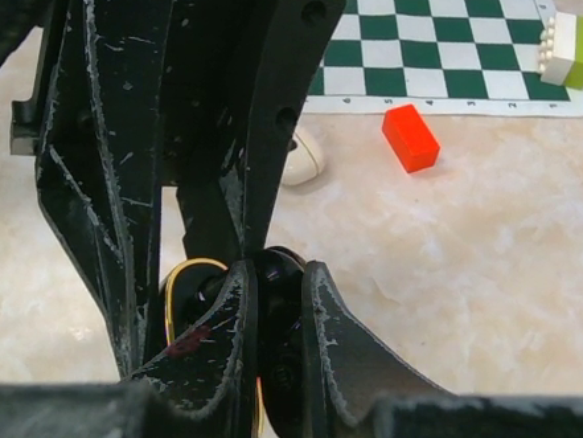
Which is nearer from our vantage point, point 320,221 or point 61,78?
point 61,78

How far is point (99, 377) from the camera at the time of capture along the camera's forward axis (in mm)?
380

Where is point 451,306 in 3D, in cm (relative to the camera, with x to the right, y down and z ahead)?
(11.4, 6.2, 40.7)

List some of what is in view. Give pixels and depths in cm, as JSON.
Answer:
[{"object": "orange-red block", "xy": [411, 136], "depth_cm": 45.5}, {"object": "green chessboard mat", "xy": [428, 20], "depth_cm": 56.2}, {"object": "white-and-green block", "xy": [571, 50], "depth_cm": 49.7}]

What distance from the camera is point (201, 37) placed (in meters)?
0.166

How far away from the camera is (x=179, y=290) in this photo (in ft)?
0.507

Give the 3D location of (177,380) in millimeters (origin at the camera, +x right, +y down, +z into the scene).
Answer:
(-15, 21, 76)

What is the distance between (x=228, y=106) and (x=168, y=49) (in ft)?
0.080

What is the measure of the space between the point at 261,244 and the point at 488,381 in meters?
0.270

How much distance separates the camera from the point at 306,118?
496 millimetres

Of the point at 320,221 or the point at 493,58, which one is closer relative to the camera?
the point at 320,221

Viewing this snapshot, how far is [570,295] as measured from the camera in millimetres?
411

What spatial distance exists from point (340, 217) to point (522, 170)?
16.1 centimetres

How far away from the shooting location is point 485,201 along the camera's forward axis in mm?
453

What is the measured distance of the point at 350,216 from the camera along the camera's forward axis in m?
0.444

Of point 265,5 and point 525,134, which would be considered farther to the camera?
point 525,134

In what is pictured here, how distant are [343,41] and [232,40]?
39.8cm

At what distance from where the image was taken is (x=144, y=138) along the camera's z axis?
150 millimetres
